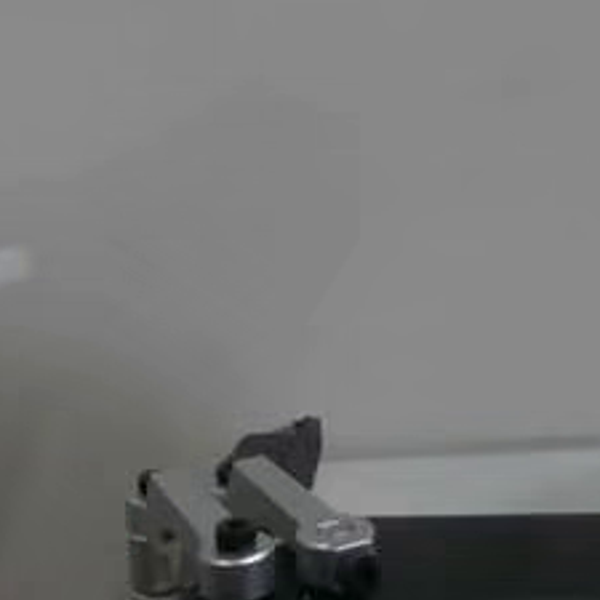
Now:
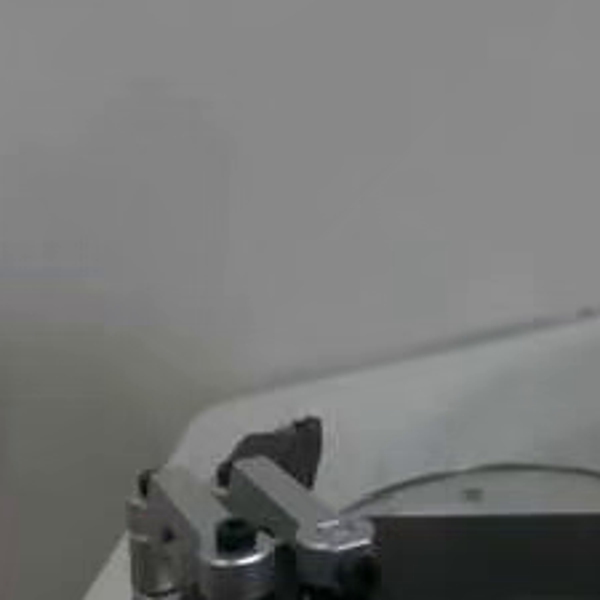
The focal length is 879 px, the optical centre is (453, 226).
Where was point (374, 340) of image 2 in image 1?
[417, 428]
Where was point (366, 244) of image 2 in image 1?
[426, 329]
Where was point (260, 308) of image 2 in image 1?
[307, 376]
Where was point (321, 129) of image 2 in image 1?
[399, 206]
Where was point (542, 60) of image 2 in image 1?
out of view
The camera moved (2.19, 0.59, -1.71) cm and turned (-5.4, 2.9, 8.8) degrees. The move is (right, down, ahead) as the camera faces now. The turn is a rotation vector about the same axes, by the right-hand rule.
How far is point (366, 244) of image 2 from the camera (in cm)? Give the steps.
Match in image 1: (426, 329)
Lens distortion: small
With the camera's turn undone = (426, 329) rotated by (5.4, -2.9, -8.8) degrees = (392, 252)
Disparity in x = 392 - 366 = 26 px
Pixels from centre = 392 - 453 = -61 px
Depth = (focal length · move right - pixels from centre · move ahead) / disparity = (879 · 2.19 - (-61) · (-1.71)) / 26 = (1925.01 - 104.31) / 26 = 1820.7 / 26 = 70.0 cm
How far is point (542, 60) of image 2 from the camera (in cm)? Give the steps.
Match in image 1: out of view, so can't triangulate
Depth ≈ 67.9 cm
